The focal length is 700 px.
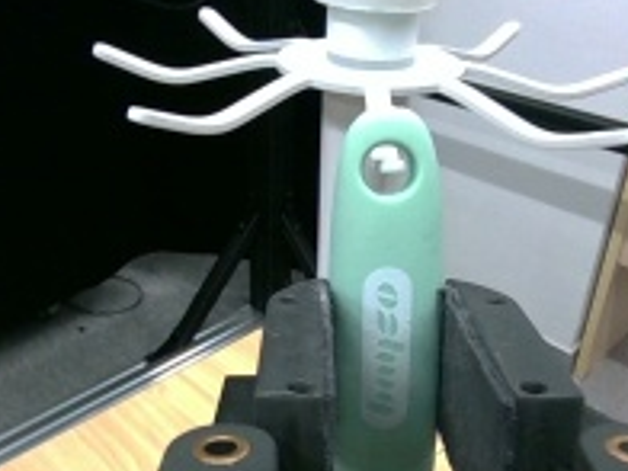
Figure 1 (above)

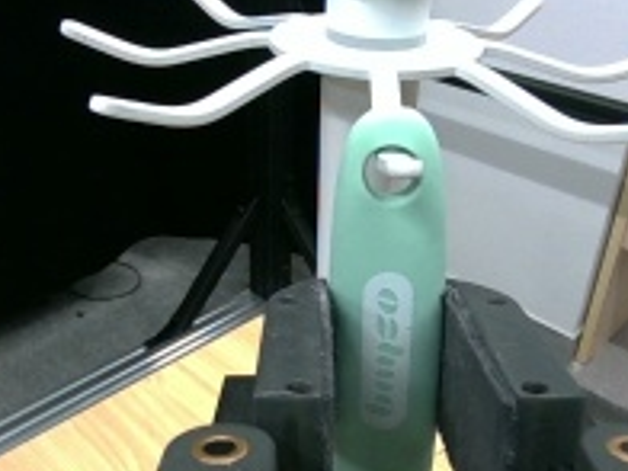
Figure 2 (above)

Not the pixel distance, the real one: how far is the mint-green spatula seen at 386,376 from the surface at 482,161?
Approximately 1.59 metres
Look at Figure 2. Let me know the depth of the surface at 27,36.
Approximately 1.42 metres
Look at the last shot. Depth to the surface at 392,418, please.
Approximately 0.11 metres
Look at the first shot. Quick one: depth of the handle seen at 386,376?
Approximately 0.10 metres
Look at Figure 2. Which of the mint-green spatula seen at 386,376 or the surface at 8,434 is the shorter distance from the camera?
The mint-green spatula seen at 386,376
